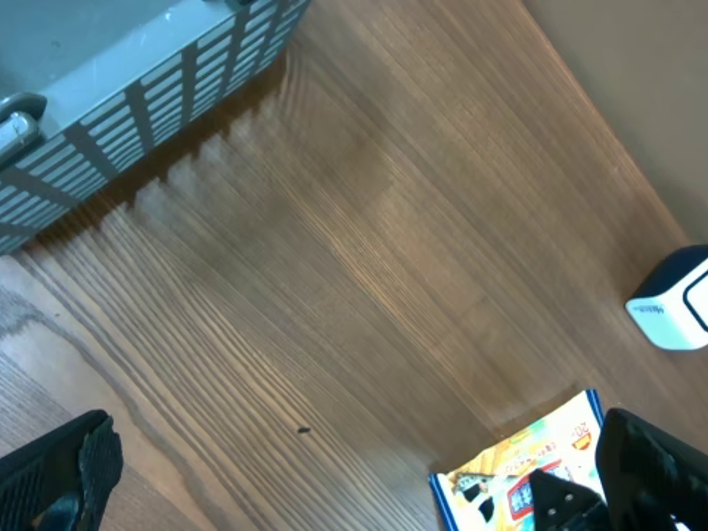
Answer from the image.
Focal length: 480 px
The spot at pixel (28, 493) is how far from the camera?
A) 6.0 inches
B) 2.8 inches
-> B
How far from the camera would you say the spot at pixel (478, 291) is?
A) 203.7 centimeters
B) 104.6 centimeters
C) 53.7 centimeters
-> C
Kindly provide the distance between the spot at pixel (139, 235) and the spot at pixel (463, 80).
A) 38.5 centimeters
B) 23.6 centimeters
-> A
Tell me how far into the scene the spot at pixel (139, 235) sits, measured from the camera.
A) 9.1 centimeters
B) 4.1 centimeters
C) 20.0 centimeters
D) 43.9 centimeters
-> D
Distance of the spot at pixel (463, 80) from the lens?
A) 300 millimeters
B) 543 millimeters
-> B
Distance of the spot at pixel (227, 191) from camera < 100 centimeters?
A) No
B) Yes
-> B
